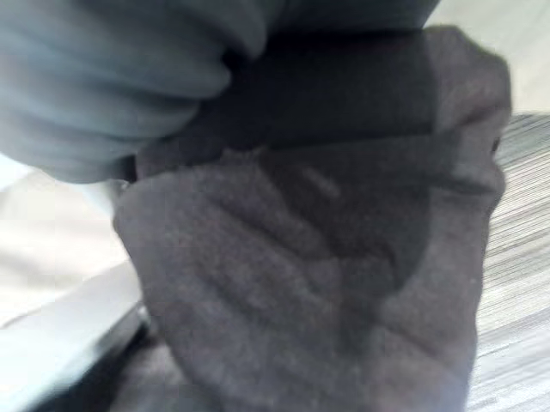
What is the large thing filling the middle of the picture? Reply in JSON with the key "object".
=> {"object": "cloth"}
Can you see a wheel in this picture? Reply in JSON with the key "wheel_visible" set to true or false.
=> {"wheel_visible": false}
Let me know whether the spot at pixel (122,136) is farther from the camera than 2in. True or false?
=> True
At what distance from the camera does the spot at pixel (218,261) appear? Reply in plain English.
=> Approximately 2.9in.
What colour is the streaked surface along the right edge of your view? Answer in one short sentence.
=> The streaked surface is grey.
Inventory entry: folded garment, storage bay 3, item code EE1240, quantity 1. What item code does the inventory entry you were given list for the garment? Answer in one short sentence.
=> The item code is EE1240.
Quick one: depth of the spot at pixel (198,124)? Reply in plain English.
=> Its depth is about 3.2in.
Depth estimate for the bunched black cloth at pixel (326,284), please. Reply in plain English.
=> The depth is 2.9in.
